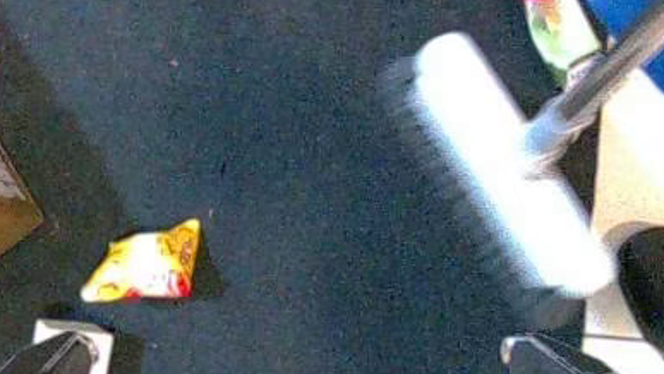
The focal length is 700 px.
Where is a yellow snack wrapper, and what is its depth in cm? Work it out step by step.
Position in the image: (150, 265)
Opposite edges: (139, 235), (142, 298)
Size in the image = √((142 − 139)² + (298 − 235)²) = 63 px
Actual size ≈ 6.2 cm
Distance = focal length × actual size / size in the image = 700 × 6.2 / 63 = 68.9 cm
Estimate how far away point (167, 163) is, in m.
0.708
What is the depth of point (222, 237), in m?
0.696
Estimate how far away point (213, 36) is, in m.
0.696
